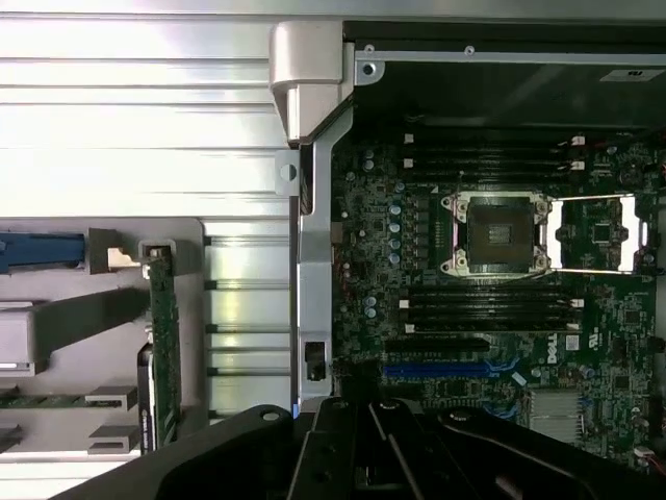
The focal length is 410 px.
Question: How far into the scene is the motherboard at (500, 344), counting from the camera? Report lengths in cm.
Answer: roughly 35.7 centimetres

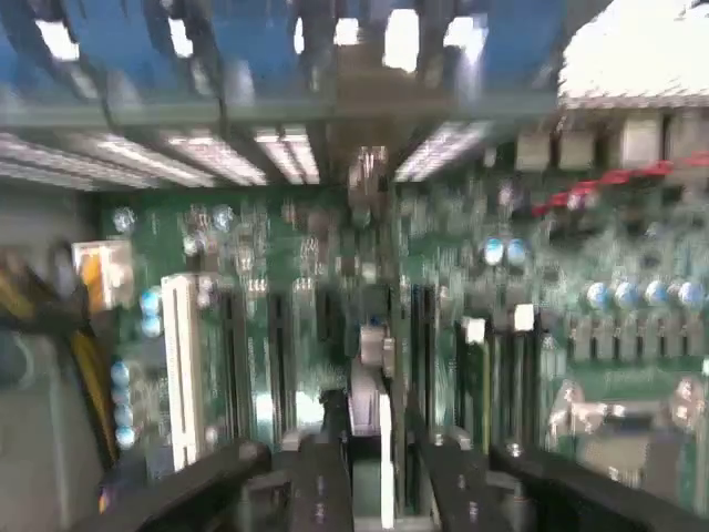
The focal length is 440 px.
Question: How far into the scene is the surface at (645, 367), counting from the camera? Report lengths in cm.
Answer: roughly 19.7 centimetres

